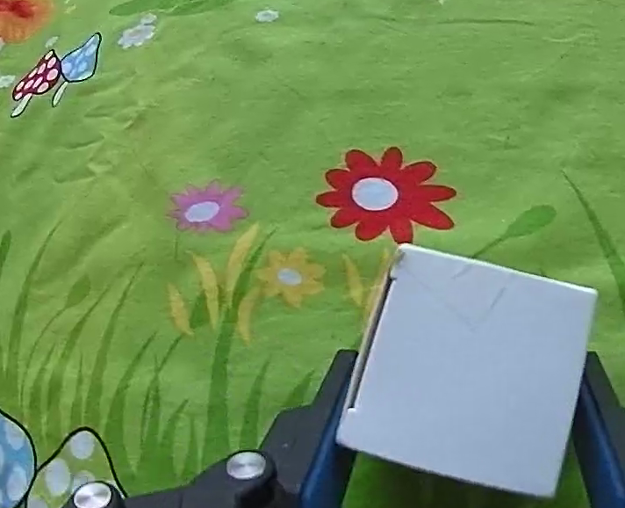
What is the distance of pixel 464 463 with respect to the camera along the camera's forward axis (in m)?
0.084

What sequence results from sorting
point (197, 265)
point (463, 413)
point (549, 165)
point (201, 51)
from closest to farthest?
1. point (463, 413)
2. point (549, 165)
3. point (197, 265)
4. point (201, 51)

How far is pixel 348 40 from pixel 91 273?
0.403 feet

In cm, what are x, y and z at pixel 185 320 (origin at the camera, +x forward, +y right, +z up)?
(15.9, -3.9, -2.0)

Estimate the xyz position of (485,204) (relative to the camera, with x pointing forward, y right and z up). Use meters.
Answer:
(0.146, 0.048, 0.014)

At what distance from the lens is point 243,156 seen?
17.8 centimetres

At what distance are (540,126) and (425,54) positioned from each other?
1.95 inches

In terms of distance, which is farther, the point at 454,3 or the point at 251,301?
the point at 454,3

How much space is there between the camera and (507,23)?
0.172 metres

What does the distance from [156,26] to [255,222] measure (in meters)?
0.125

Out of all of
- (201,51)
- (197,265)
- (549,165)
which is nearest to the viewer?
(549,165)

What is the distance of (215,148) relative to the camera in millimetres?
183

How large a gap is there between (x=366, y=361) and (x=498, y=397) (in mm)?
24

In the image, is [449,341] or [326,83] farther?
[326,83]

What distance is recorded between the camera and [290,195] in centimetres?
16.6

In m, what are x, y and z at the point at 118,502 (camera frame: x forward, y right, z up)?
(0.080, -0.035, -0.040)

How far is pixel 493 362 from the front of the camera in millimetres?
90

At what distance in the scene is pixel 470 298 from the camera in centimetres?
9.5

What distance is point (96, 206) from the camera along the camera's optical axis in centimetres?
19.0

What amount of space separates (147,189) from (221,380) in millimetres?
74

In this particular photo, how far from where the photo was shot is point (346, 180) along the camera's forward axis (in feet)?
0.534

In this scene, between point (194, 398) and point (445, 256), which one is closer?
point (445, 256)

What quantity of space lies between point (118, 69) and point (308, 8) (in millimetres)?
90
